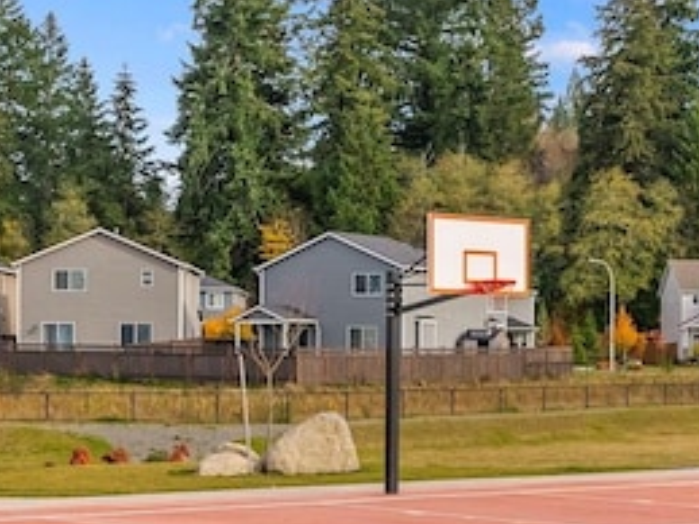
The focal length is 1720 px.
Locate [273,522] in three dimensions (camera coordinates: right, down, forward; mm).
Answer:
(-1173, 4049, 26712)

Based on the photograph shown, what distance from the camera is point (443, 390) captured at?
6756cm

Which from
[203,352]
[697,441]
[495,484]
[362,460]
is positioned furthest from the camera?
[203,352]

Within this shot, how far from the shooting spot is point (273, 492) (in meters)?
32.3

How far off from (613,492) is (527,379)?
44.5 meters

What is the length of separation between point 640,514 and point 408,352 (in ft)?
161

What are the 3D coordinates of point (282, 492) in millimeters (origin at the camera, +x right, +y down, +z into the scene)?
(-1264, 4333, 32281)

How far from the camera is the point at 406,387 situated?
7007 cm

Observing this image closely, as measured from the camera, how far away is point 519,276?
1508 inches

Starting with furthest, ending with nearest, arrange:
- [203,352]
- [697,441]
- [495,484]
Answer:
1. [203,352]
2. [697,441]
3. [495,484]

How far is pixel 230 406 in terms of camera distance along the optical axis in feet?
211

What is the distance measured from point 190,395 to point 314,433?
90.3ft

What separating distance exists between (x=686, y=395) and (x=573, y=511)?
141 feet

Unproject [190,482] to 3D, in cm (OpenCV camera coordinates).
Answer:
(-321, 445, 3493)

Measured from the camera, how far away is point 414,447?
180ft

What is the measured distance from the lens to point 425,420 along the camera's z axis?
62.3m

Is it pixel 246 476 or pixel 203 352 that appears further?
pixel 203 352

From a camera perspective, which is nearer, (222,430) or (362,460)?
(362,460)

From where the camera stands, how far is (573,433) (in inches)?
2416

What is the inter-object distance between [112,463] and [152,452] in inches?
230

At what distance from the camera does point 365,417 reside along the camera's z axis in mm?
63616

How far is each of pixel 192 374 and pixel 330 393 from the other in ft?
25.1

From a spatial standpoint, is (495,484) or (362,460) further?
(362,460)
